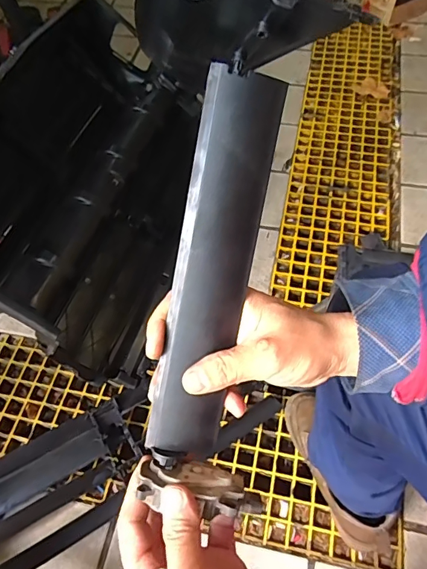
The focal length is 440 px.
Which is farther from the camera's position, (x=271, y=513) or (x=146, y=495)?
(x=271, y=513)

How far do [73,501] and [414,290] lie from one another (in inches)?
29.85

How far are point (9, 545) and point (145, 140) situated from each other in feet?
2.941

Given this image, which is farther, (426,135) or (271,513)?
(426,135)

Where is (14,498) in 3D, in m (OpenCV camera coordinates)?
(-0.360, 0.387, 0.798)

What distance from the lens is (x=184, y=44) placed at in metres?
0.306

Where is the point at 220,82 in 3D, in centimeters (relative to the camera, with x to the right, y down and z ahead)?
(0.5, -13.4, 29.2)

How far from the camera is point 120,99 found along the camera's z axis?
3.902 ft

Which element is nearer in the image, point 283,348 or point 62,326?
point 283,348

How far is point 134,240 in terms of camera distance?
1049 millimetres

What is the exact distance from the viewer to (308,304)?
1.041 meters

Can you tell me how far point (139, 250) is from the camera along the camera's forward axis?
1.044m

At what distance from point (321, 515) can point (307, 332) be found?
2.101 feet

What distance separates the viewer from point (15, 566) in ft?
2.340

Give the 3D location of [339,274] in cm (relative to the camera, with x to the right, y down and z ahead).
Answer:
(30.8, -2.4, 108.1)

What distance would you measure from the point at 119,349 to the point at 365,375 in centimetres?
68.6

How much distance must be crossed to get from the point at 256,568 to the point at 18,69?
120.8 cm

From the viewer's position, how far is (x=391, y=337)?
330 mm

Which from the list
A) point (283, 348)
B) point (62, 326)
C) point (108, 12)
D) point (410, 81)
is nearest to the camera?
point (283, 348)

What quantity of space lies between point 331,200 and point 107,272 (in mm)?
630

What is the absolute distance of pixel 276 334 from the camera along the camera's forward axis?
314 millimetres

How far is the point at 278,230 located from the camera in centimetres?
116.6

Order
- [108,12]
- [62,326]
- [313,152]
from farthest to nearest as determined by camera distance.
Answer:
[313,152] > [108,12] > [62,326]
